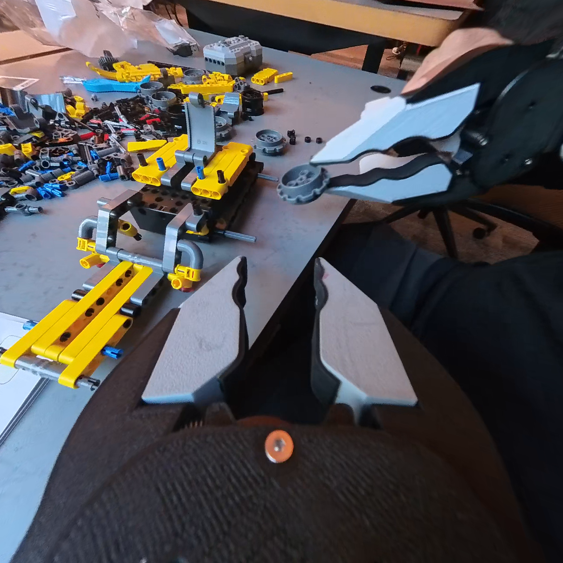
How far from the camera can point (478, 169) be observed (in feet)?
0.557

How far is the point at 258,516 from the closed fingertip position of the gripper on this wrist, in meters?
0.125

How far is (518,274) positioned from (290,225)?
0.183m

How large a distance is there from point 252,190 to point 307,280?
11.0 cm

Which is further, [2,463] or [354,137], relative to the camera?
[354,137]

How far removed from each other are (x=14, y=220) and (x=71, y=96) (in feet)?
0.825

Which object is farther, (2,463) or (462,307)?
(462,307)

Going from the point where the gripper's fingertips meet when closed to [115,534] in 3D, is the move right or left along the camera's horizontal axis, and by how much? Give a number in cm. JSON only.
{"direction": "left", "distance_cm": 2.7}

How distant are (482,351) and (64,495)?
20.5 centimetres

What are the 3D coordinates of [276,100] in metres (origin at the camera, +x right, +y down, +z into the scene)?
(-0.007, -0.273, 0.356)

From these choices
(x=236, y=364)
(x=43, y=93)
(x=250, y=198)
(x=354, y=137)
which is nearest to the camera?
(x=236, y=364)

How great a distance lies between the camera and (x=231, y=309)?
92 millimetres

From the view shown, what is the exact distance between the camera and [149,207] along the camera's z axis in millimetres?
169

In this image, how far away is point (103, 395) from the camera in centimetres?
6.3

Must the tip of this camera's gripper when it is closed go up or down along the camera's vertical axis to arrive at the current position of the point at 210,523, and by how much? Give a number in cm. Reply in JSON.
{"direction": "down", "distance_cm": 5.6}

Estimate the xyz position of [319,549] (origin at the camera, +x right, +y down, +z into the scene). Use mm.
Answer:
(6, 43, 38)

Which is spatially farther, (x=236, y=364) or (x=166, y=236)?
(x=166, y=236)

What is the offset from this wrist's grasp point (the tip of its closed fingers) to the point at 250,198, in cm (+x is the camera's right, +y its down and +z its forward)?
(-2.9, -6.4, 7.1)

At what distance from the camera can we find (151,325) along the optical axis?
0.484ft

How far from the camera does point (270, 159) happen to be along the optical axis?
262 mm

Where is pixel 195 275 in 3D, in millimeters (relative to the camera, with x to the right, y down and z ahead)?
(-54, -4, 149)

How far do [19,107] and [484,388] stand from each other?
484mm

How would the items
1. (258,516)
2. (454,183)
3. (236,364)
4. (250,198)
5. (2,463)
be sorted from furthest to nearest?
1. (250,198)
2. (454,183)
3. (2,463)
4. (236,364)
5. (258,516)

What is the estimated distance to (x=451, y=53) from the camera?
0.516ft

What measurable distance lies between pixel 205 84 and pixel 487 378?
452 millimetres

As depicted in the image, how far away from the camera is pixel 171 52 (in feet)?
1.425

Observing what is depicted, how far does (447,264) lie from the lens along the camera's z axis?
299mm
